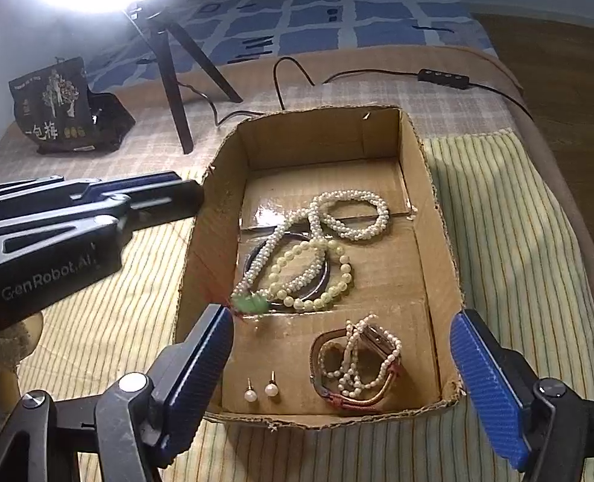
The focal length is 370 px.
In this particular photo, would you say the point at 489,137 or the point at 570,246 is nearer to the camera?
the point at 570,246

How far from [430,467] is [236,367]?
154 mm

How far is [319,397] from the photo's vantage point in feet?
0.781

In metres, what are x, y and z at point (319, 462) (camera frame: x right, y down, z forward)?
(0.011, 0.148, 0.216)

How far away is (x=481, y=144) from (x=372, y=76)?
0.201 meters

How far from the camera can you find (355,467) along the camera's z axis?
20.9 centimetres

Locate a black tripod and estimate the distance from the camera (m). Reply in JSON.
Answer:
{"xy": [172, 75], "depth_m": 0.404}

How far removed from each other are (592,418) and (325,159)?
0.335 metres

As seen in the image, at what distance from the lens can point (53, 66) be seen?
16.00 inches

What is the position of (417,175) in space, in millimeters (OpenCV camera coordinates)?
(97, -52, 285)

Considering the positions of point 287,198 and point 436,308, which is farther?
point 287,198

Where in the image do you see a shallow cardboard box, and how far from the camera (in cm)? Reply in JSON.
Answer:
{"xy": [436, 226], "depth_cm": 24.4}

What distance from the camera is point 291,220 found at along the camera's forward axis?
31.9 centimetres

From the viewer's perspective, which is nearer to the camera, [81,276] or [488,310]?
[81,276]

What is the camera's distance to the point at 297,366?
9.99 inches

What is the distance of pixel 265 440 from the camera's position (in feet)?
0.760

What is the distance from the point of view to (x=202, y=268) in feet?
0.890

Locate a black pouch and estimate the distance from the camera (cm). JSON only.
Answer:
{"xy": [61, 108], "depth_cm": 44.7}

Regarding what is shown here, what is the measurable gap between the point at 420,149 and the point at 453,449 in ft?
0.737

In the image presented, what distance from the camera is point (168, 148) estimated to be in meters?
0.458

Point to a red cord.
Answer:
(248, 304)
